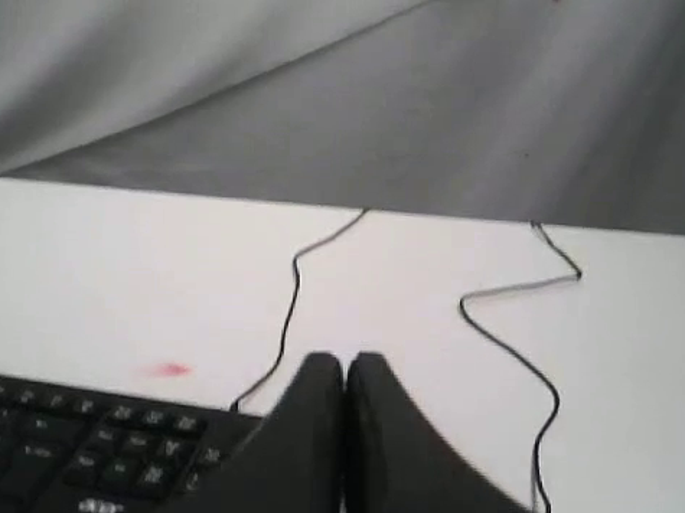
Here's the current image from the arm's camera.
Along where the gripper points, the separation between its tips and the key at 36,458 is 0.20 metres.
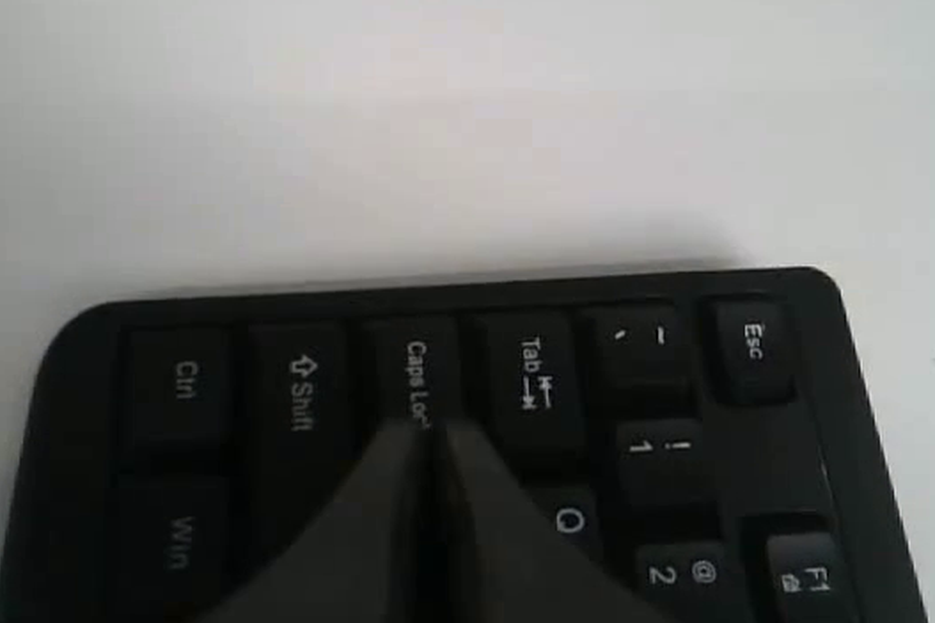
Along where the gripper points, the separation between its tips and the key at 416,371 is 0.03 metres.
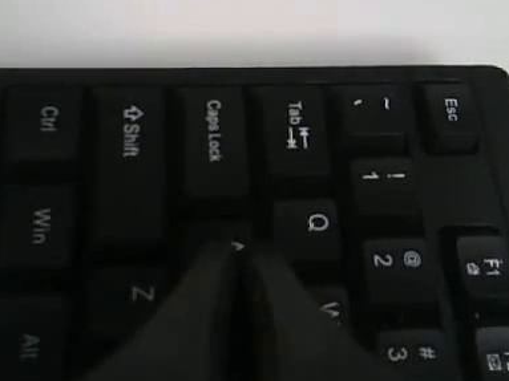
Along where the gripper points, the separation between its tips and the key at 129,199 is 0.03 metres.
